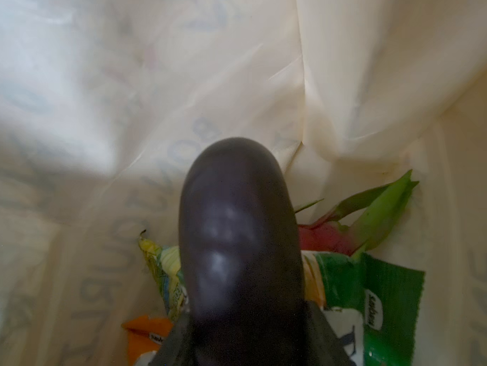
The forward offset of the green packet at (361, 308) from the gripper's fingertips along the gripper's axis is 20 millimetres.
The left-right offset of the green packet at (361, 308) with respect to the end effector is 59 millimetres right.
